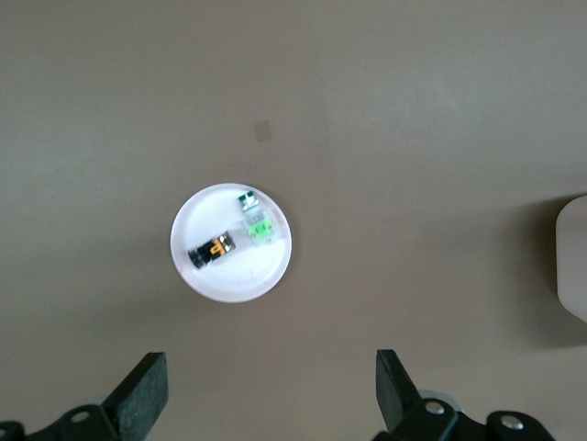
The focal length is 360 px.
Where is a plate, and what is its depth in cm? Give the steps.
Location: (248, 271)
Endpoints: (171, 243), (291, 243)
Span in pixels = 291 - 171 = 120 px
True span ≈ 18.6 cm
Distance from the camera = focal length × true span / span in pixels = 360 × 18.6 / 120 = 55.8 cm
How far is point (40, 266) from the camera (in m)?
0.56
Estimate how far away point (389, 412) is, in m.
0.13
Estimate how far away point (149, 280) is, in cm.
57.1
